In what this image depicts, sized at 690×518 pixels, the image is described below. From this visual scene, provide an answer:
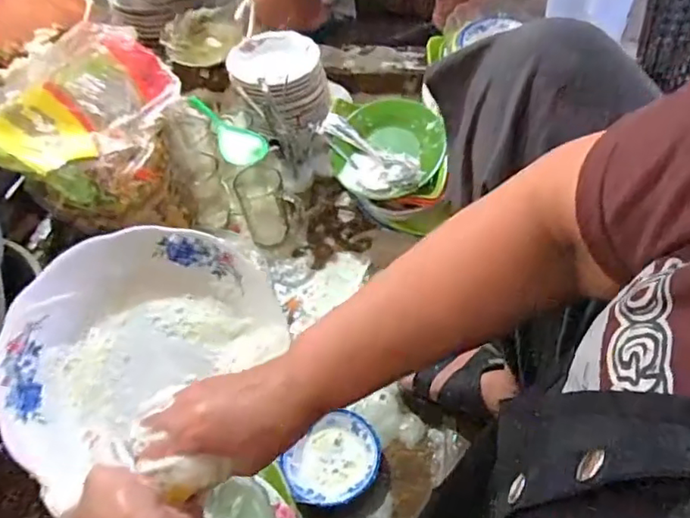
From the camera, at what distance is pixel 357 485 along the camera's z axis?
688 millimetres

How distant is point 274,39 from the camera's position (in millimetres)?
1029

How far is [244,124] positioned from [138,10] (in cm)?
43.7

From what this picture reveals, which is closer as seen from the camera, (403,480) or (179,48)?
(403,480)

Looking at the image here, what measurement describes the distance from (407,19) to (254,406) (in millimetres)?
1258

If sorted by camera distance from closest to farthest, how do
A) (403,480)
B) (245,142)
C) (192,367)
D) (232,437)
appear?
(232,437), (192,367), (403,480), (245,142)

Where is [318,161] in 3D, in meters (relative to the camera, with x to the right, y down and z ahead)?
(-0.047, -0.175, 1.068)

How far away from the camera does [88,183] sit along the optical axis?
85.8 cm

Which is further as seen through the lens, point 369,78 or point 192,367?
point 369,78

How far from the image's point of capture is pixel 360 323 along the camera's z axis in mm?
386

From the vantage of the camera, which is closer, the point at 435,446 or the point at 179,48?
the point at 435,446

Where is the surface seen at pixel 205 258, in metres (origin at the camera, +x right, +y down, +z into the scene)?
(-0.113, 0.000, 0.482)

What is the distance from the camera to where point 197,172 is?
1039 mm

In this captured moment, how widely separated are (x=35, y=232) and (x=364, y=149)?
586 millimetres

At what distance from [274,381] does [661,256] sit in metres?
0.25

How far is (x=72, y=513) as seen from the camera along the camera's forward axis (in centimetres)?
37.9

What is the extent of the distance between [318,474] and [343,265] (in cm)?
33.3

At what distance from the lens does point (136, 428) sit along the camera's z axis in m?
0.39

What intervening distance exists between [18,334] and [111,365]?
2.68 inches

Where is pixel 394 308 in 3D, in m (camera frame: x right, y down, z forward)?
(0.033, 0.032, 0.376)

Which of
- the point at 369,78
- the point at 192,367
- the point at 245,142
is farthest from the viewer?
the point at 369,78

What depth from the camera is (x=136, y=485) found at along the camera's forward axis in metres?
0.37

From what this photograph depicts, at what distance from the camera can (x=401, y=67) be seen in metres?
1.15
